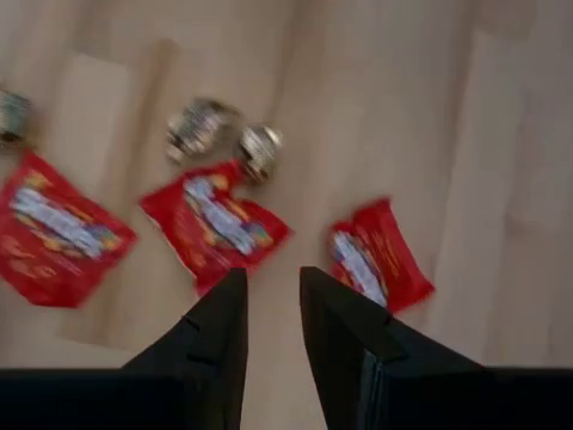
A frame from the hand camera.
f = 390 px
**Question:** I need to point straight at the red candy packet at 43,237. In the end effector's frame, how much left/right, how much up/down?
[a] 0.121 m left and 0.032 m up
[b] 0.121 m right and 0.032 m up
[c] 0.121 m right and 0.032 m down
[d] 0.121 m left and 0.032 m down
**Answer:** d

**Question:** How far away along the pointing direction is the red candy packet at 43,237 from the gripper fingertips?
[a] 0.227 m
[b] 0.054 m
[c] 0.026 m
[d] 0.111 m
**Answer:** d

